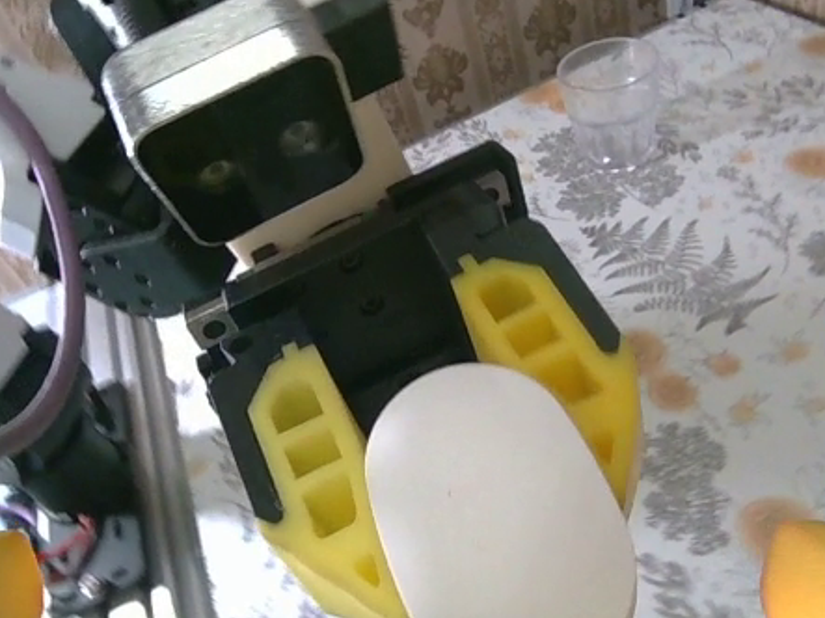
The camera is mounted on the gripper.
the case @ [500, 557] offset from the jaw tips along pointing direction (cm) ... 2.0
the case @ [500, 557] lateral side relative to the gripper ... right
